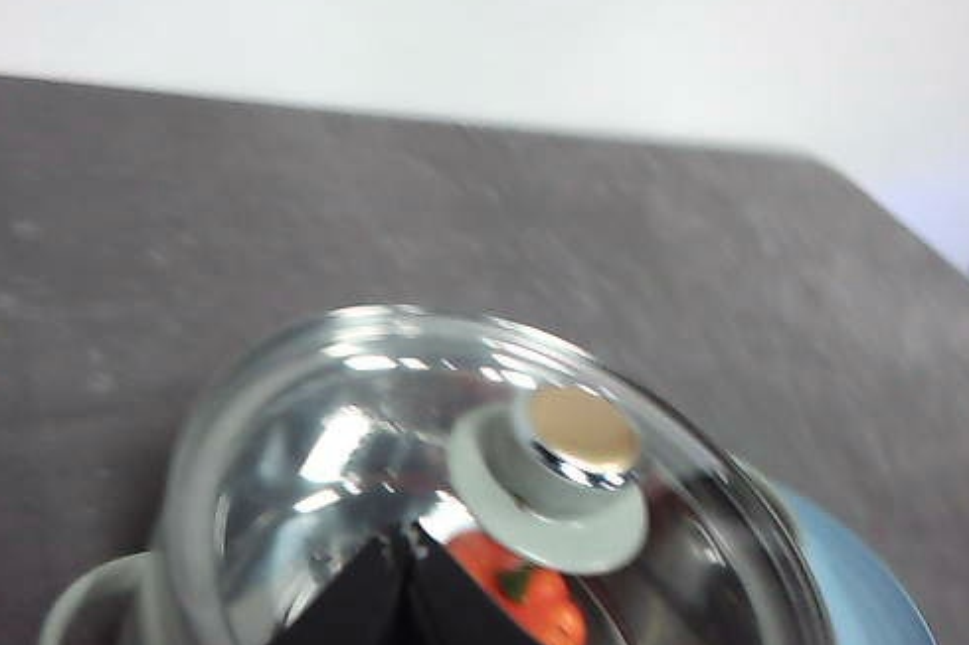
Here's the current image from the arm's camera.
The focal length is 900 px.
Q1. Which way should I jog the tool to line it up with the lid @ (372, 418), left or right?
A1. Going by the photo, left.

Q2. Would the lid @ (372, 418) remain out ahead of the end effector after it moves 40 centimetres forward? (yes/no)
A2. No.

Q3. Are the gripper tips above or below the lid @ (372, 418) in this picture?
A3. In the picture, the gripper tips are below the lid @ (372, 418).

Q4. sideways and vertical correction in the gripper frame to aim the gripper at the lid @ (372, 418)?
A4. You'd move 1.3 centimetres left and 7.9 centimetres down.

